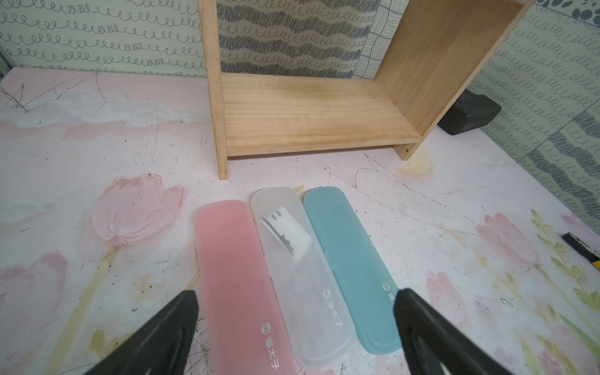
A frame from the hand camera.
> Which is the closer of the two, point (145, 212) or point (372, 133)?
point (145, 212)
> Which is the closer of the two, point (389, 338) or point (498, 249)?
point (389, 338)
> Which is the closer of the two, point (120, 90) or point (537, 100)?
point (120, 90)
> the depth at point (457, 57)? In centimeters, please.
34.4 centimetres
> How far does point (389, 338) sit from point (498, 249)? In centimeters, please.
29.0 centimetres
